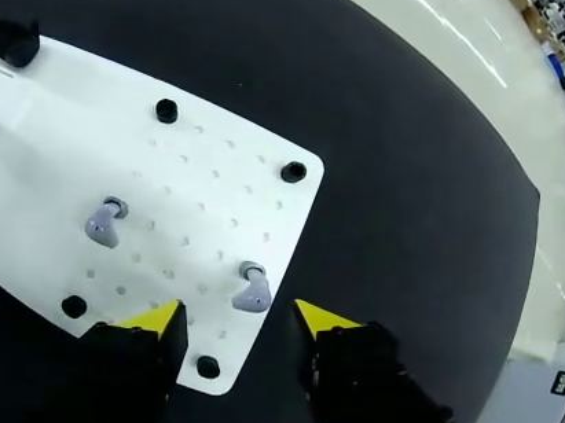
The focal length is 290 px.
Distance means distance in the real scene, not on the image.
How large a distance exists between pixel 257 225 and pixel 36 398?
19.2 centimetres

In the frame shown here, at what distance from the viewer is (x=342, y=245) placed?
0.603 ft

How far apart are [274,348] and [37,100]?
0.21m

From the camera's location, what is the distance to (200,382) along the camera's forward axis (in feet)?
0.47

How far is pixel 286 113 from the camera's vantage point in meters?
0.18

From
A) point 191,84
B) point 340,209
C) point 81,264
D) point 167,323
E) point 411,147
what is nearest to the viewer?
point 167,323

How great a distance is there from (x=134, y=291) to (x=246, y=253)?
0.07 meters

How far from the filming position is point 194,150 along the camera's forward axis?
6.12 inches

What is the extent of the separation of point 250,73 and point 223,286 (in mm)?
135

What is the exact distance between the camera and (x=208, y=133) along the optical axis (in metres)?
0.16

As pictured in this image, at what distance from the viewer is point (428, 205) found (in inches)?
8.42

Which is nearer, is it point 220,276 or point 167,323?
point 167,323

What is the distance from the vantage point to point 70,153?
131 mm

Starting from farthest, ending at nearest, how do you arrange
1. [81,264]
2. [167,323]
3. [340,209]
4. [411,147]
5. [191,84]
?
[411,147] > [340,209] > [191,84] > [81,264] > [167,323]

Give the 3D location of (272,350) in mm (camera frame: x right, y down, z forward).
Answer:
(-4, 85, 162)

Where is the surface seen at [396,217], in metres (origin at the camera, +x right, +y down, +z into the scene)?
(0.083, 0.005, 0.201)

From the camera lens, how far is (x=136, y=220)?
5.56 inches

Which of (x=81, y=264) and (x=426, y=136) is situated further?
(x=426, y=136)

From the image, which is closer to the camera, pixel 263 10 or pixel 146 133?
pixel 146 133

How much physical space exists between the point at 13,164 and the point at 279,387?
0.713 feet

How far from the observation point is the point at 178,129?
15.4 centimetres

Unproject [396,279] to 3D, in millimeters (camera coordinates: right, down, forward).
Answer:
(83, 49, 196)

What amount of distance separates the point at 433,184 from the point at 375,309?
0.11 m
